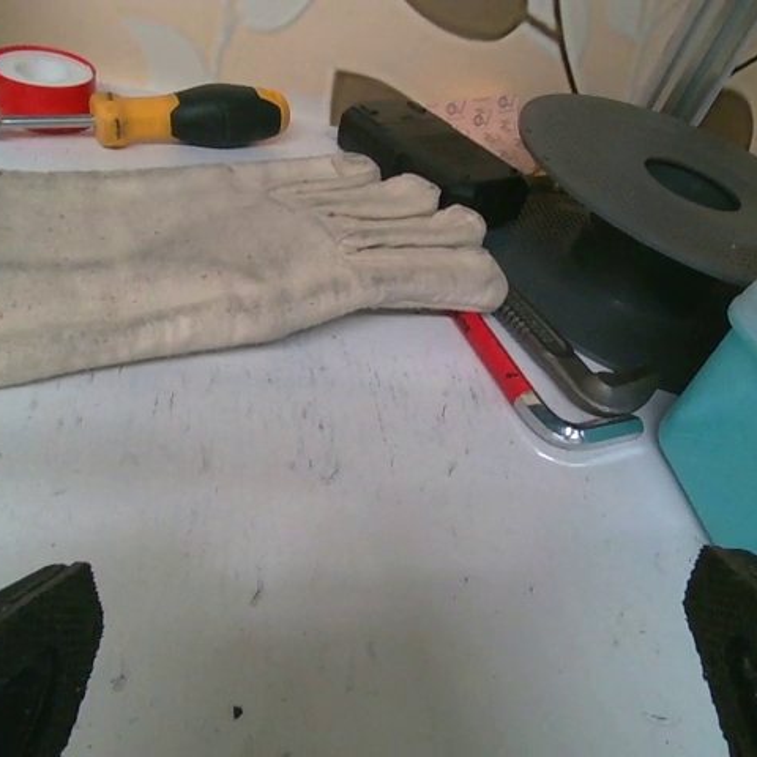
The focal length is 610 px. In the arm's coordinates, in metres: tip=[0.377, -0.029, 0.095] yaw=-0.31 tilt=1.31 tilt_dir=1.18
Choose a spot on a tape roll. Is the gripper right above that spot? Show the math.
Tape roll: pixel (37, 79)
Where the gripper would land: (292, 751)
Offset right in the image ≈ -0.169 m
Offset up in the image ≈ 0.275 m
Image right, in the arm's axes = (cos(yaw), sin(yaw)) = (cos(-0.31), sin(-0.31)) = (0.952, -0.305)
Image up, in the arm's axes = (-sin(yaw), cos(yaw)) = (0.305, 0.952)
Move = offset right × image right + offset up × image up = -0.169 × (0.952, -0.305) + 0.275 × (0.305, 0.952) = (-0.077, 0.313) m
Target = tip + move = (0.377, -0.029) + (-0.077, 0.313) = (0.300, 0.284) m
Distance to move = √((-0.077)² + 0.313²) = 0.322 m
Lined up (within 0.02 m)? 0.322 ≥ 0.02, so no
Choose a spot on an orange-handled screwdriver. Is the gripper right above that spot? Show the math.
Orange-handled screwdriver: pixel (208, 114)
Where the gripper would land: (292, 751)
Offset right in the image ≈ -0.085 m
Offset up in the image ≈ 0.289 m
Image right, in the arm's axes = (cos(yaw), sin(yaw)) = (cos(-0.31), sin(-0.31)) = (0.952, -0.305)
Image up, in the arm's axes = (-sin(yaw), cos(yaw)) = (0.305, 0.952)
Move = offset right × image right + offset up × image up = -0.085 × (0.952, -0.305) + 0.289 × (0.305, 0.952) = (0.007, 0.301) m
Target = tip + move = (0.377, -0.029) + (0.007, 0.301) = (0.384, 0.272) m
Distance to move = √(0.007² + 0.301²) = 0.301 m
Lined up (within 0.02 m)? 0.301 ≥ 0.02, so no
